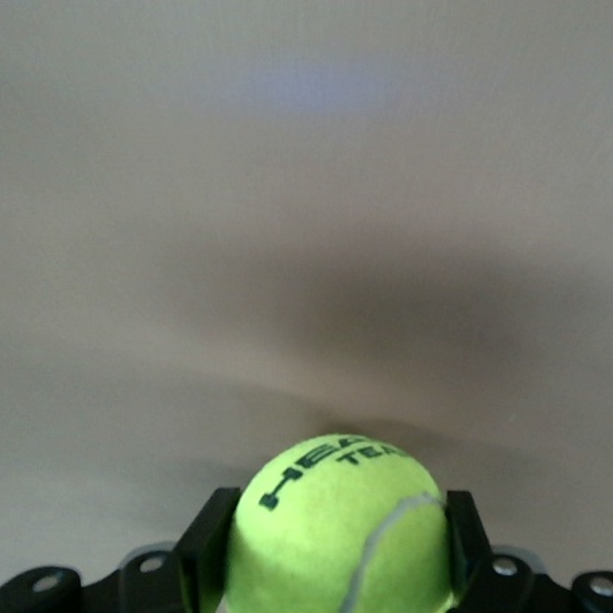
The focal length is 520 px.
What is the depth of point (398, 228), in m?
0.144
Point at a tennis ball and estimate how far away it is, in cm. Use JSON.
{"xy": [340, 546], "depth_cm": 11.6}
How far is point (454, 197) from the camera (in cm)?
14.3
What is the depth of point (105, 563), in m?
0.181
